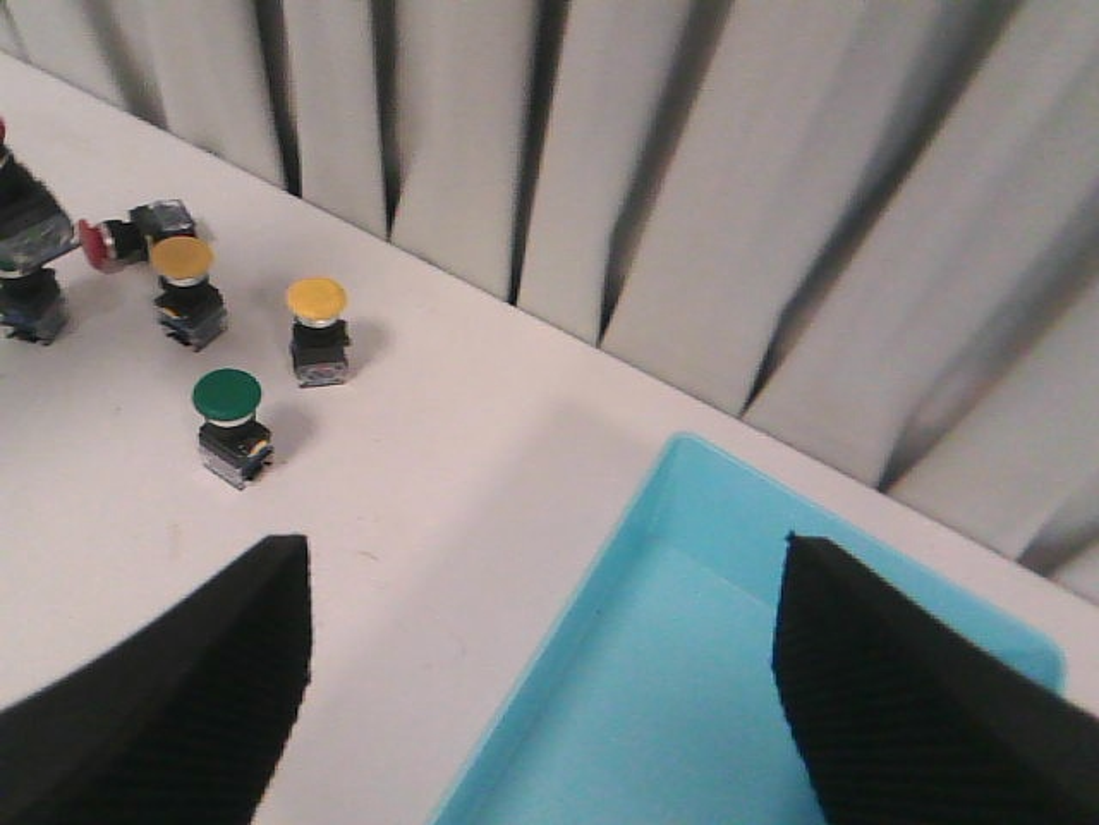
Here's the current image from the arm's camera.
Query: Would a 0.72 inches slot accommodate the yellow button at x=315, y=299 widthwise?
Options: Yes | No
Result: No
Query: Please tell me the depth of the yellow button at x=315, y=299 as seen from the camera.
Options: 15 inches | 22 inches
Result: 22 inches
